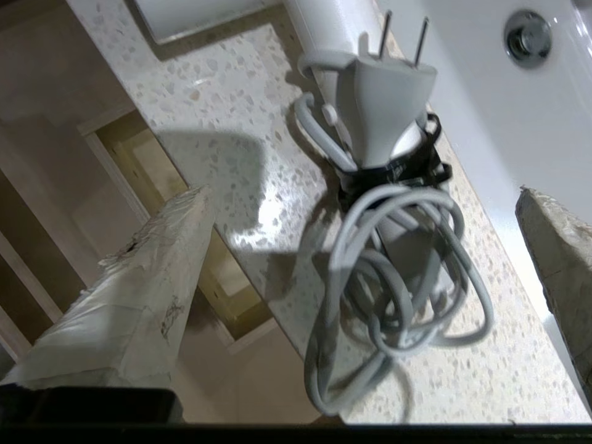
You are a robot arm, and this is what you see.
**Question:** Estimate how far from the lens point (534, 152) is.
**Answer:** 41.1 centimetres.

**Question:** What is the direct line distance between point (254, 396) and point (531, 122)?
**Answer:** 64.1 centimetres.

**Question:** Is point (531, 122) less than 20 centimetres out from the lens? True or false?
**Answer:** False.

